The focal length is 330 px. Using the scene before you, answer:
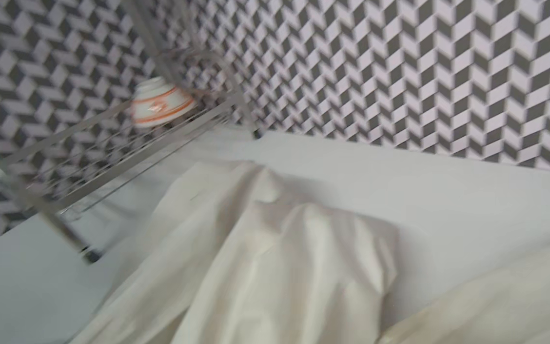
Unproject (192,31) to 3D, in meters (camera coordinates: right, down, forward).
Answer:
(-0.152, -0.260, 0.709)

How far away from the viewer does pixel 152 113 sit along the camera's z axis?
2.380ft

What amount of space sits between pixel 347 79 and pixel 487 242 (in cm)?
32.3

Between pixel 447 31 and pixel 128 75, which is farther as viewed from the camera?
pixel 128 75

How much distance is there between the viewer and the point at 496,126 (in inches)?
15.91

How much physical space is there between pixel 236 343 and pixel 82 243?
32.4 cm

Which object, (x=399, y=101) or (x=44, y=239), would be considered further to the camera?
(x=44, y=239)

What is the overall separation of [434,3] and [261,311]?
0.385m

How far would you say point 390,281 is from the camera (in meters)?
0.289

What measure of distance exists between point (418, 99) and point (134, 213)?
0.467 metres

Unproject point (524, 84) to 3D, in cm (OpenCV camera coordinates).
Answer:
(31.2, -10.4, 35.4)

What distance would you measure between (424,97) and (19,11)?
679 mm

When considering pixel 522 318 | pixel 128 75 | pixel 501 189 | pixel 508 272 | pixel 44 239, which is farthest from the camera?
pixel 128 75

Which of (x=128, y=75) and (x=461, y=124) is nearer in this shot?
(x=461, y=124)

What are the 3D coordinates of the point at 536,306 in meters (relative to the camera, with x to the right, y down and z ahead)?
(0.226, 0.109, 0.240)

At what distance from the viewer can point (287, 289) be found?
26.0cm

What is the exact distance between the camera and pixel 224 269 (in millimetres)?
284

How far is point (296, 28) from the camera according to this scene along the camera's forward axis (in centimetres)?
54.6

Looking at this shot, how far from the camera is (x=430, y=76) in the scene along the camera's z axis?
0.433m

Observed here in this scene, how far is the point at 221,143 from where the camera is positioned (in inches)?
27.03

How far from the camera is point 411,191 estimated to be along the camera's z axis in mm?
415

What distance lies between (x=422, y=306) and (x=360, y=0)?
37.9 centimetres

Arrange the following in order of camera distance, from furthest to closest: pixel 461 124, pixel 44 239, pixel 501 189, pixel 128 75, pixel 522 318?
pixel 128 75 > pixel 44 239 > pixel 461 124 > pixel 501 189 > pixel 522 318
